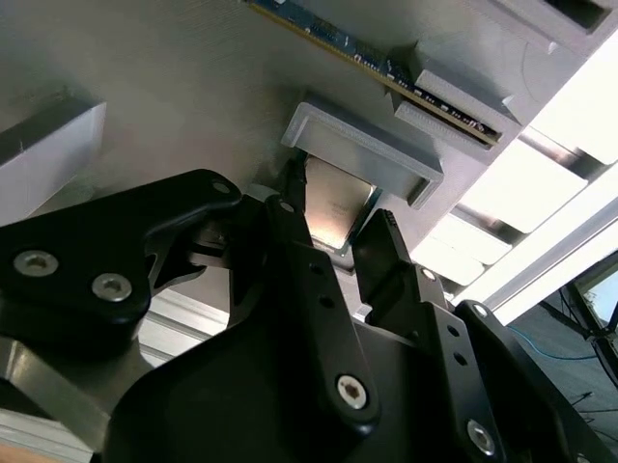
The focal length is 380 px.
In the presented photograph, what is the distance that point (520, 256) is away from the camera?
0.566 ft

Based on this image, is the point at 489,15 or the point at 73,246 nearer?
the point at 73,246

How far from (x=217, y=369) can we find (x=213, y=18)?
0.110 metres

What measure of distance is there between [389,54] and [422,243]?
8.7 centimetres

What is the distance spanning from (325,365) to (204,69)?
0.111 metres

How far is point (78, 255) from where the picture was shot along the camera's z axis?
70 millimetres

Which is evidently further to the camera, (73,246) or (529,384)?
(529,384)

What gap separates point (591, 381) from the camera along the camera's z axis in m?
1.491

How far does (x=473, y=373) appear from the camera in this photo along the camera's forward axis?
3.23 inches

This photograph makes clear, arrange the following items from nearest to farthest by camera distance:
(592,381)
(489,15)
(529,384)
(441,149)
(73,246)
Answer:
(73,246) → (529,384) → (489,15) → (441,149) → (592,381)

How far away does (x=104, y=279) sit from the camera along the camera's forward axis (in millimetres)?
68

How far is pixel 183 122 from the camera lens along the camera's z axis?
14.6 centimetres

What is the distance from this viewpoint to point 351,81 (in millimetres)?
129

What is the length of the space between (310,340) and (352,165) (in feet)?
0.271

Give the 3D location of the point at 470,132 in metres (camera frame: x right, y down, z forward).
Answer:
(0.048, -0.029, 0.111)

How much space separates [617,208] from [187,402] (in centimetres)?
17.1

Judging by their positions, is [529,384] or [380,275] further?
[380,275]

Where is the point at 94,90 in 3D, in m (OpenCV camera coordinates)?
(-0.080, -0.053, 0.142)

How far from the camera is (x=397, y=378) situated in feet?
0.258

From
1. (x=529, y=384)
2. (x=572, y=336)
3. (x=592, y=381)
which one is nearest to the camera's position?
(x=529, y=384)

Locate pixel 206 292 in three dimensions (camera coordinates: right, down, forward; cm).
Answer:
(-5.5, 3.4, 20.6)

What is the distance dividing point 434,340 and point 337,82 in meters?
0.088

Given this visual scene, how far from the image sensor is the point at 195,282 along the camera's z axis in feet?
0.659
